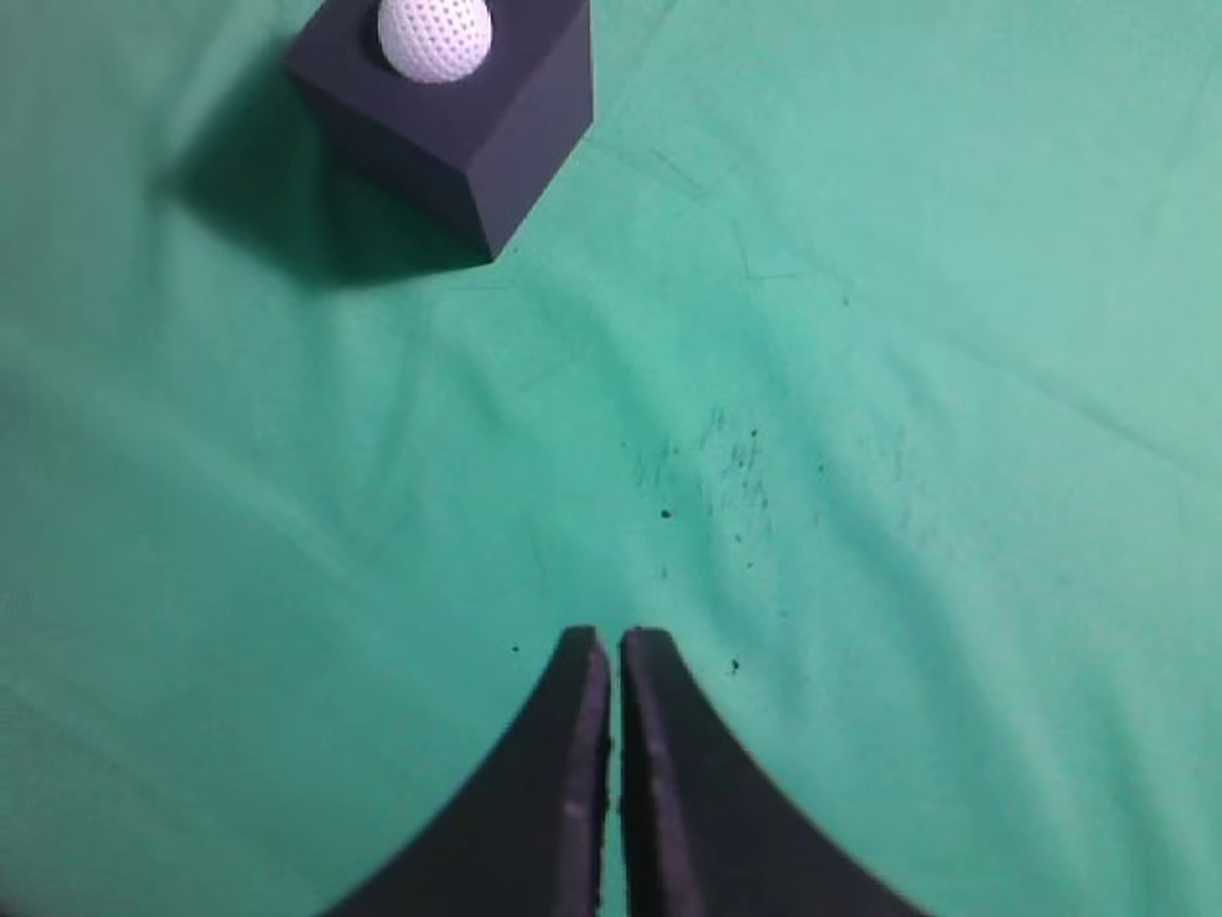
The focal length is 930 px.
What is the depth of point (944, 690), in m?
0.364
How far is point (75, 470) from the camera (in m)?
0.395
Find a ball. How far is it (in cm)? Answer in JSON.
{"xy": [436, 37], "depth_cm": 32.7}
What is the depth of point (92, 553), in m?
0.386
